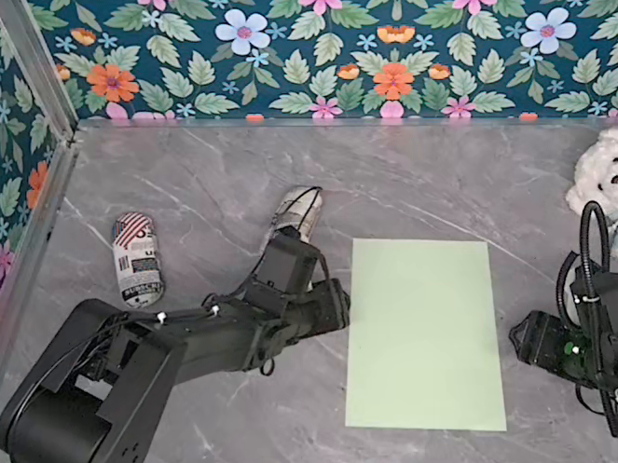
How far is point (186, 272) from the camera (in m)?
1.033
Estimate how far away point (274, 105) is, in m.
1.241
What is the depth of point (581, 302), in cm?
74.1
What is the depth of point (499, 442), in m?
0.875
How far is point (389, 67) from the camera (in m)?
1.168
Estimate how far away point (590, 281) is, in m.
0.771
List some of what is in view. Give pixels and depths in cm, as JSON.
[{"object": "striped drink can", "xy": [141, 277], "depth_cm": 99.0}]
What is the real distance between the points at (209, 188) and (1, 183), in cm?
32.3
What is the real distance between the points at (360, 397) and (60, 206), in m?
0.595
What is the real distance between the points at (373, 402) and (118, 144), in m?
0.650
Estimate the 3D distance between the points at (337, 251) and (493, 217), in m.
0.260
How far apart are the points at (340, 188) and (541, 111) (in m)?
0.403
